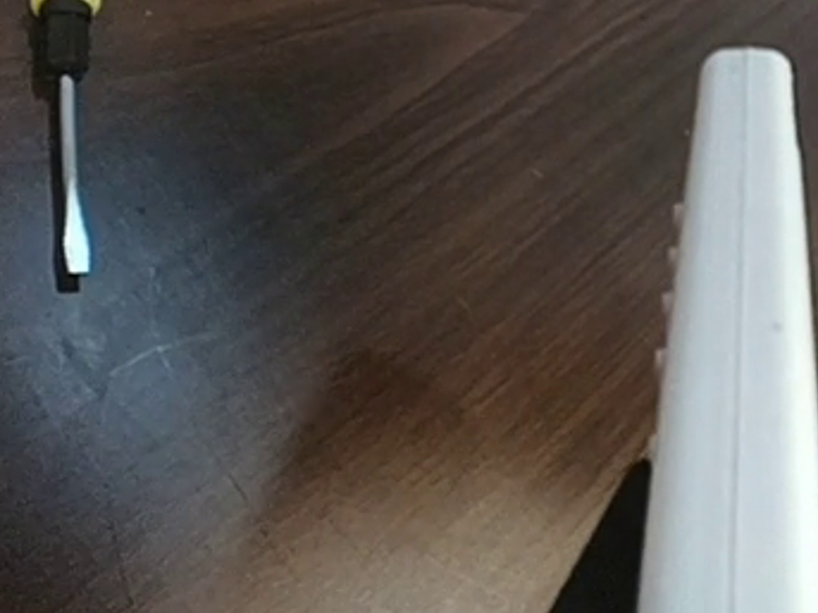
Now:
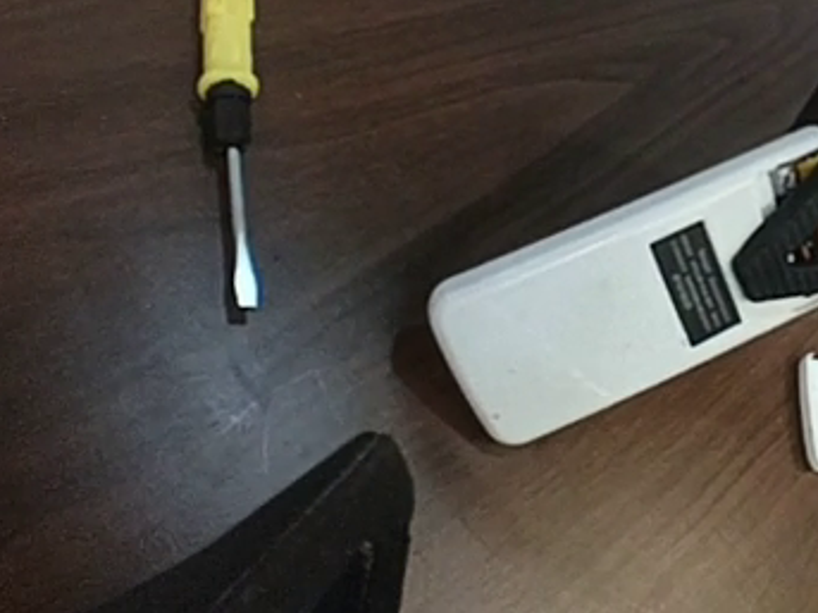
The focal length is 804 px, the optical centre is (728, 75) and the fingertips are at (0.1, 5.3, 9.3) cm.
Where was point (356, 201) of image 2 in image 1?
[210, 141]
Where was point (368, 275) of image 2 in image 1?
[222, 230]
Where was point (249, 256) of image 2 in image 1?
[80, 211]
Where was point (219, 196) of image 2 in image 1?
[50, 135]
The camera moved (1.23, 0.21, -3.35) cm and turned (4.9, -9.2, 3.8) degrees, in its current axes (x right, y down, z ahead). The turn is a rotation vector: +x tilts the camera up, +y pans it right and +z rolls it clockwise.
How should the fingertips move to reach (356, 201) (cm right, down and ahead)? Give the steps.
Match in image 1: (210, 141)
Lens distortion: large, but it mostly cancels out here
With the camera's turn undone = (210, 141) rotated by (-4.9, 9.2, -3.8) degrees = (379, 230)
Parallax in y = 230 - 201 = 29 px
Pixels from centre = 230 - 75 = 155 px
Depth = (focal length * move down - pixels from centre * move ahead) / parallax = (804 * 0.21 - 155 * (-3.35)) / 29 = (168.84 - (-519.25)) / 29 = 688.09 / 29 = 23.7 cm
Right of the camera: about -11.9 cm
Down from the camera: about 4.0 cm
From the fingertips = (right, down, depth) - fingertips = (-11.9, 4.0, 23.7) - (0.1, 5.3, 9.3) = (-12.0, -1.3, 14.4) cm
Between the fingers? no
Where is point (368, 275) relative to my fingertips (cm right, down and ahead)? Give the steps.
Match in image 1: (222, 230)
Lens distortion: too large to triangulate
Estimated depth: about 22.1 cm
Right of the camera: about -10.9 cm
Down from the camera: about 6.0 cm
From the fingertips = (right, down, depth) - fingertips = (-10.9, 6.0, 22.1) - (0.1, 5.3, 9.3) = (-11.0, 0.7, 12.8) cm
Between the fingers? no
